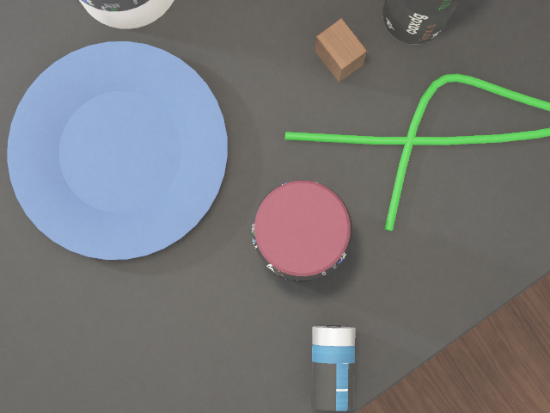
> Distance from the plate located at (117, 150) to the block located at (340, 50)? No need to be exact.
approx. 197 mm
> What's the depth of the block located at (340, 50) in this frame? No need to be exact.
approx. 592 mm
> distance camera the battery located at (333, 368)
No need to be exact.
approx. 572 mm
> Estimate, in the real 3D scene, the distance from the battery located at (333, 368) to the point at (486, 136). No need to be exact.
approx. 223 mm
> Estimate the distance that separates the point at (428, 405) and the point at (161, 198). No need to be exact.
approx. 868 mm
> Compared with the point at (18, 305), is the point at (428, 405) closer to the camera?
no
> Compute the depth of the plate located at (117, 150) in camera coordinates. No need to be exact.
approx. 623 mm
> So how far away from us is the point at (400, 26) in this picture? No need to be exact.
approx. 600 mm
